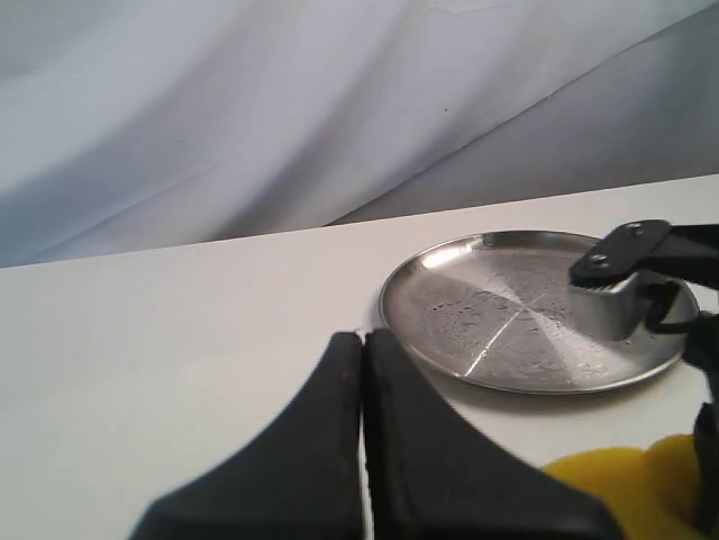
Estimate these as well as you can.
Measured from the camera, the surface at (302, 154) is 0.78 metres away.
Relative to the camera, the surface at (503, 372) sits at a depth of 0.40 metres.
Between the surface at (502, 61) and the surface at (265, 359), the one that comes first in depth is the surface at (265, 359).
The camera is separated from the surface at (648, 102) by 0.84 metres.
